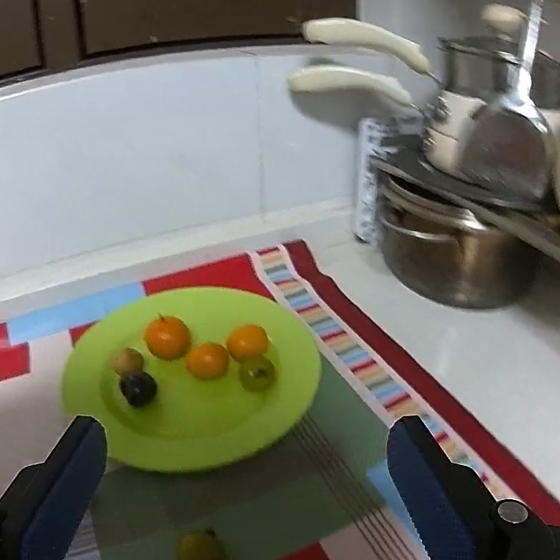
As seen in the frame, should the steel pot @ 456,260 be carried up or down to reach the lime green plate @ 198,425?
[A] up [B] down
B
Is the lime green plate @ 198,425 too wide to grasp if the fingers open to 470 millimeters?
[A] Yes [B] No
B
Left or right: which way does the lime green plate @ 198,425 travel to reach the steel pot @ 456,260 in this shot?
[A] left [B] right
B
